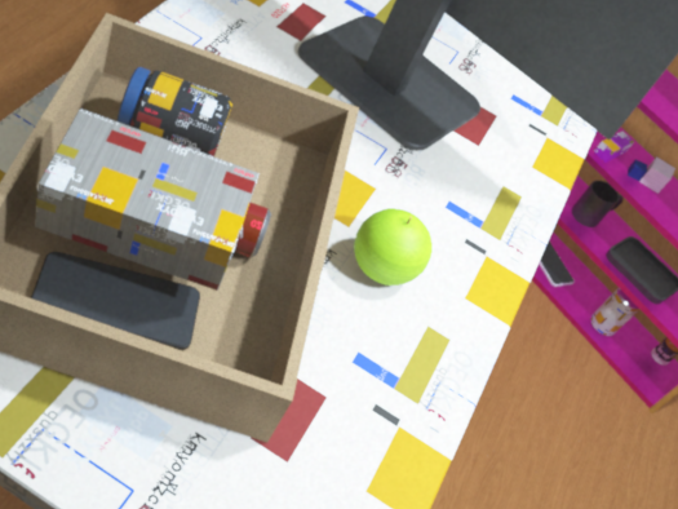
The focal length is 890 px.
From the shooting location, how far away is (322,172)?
3.369ft

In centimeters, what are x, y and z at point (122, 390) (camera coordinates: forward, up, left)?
(76.6, -11.9, 18.9)

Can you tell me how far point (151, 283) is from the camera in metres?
0.838

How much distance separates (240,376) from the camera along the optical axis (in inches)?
28.81

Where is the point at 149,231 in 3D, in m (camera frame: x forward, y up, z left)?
(0.762, 0.020, 0.165)

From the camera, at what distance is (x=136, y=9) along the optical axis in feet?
7.740

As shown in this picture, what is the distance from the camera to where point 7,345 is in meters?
0.744

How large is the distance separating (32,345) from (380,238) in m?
0.355

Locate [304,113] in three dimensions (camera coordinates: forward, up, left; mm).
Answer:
(1010, 161, 40)

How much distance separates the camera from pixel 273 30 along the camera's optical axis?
3.846ft

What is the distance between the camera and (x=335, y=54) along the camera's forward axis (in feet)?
3.827

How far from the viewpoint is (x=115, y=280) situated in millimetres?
825

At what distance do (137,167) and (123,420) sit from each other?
22.2 centimetres

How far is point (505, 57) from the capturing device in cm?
105.7
